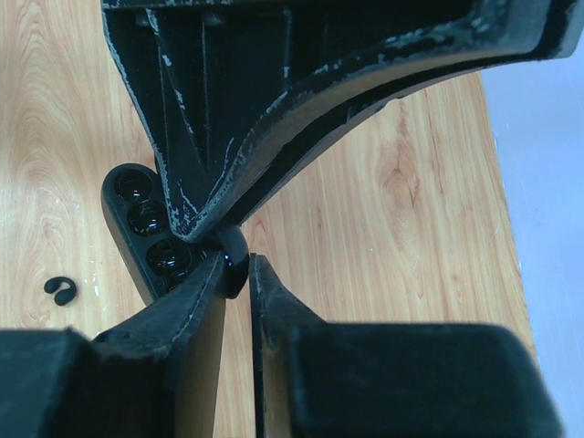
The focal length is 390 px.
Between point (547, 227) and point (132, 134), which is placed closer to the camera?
point (132, 134)

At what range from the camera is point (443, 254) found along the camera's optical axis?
482 mm

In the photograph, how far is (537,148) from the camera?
0.49m

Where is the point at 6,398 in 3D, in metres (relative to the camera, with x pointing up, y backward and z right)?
(-0.014, -0.028, -0.022)

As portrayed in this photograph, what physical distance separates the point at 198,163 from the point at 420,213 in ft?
1.34

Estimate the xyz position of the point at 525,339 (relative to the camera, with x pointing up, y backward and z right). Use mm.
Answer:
(-147, -504, 281)

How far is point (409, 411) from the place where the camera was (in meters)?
0.03

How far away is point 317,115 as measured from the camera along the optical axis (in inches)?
3.30

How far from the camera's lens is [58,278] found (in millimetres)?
329

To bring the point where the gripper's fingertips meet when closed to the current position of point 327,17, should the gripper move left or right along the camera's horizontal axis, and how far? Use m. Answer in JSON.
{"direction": "right", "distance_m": 0.028}

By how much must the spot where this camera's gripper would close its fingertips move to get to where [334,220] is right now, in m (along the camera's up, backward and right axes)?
(0.016, -0.291, 0.067)

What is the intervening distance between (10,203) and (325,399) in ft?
1.30

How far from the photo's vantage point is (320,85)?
6.8 centimetres

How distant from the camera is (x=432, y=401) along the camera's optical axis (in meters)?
0.03

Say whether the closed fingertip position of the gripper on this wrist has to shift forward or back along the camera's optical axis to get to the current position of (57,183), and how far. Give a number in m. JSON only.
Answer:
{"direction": "forward", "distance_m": 0.197}

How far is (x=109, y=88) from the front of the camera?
37.4 centimetres

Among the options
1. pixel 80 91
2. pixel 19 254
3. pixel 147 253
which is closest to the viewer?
pixel 147 253

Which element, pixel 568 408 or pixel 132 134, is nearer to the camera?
pixel 132 134

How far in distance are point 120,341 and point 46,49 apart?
0.41 m

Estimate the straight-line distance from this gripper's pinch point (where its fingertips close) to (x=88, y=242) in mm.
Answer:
261

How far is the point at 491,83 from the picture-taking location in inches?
21.07

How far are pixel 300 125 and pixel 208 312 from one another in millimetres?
49

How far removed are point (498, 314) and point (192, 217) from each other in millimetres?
480

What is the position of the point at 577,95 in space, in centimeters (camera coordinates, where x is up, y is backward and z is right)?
(13.1, -44.3, 29.9)

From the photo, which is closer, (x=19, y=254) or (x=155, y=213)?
(x=155, y=213)

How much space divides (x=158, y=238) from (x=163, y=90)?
5.7cm

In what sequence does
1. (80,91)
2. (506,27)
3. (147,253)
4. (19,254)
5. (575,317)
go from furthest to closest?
(575,317), (80,91), (19,254), (147,253), (506,27)
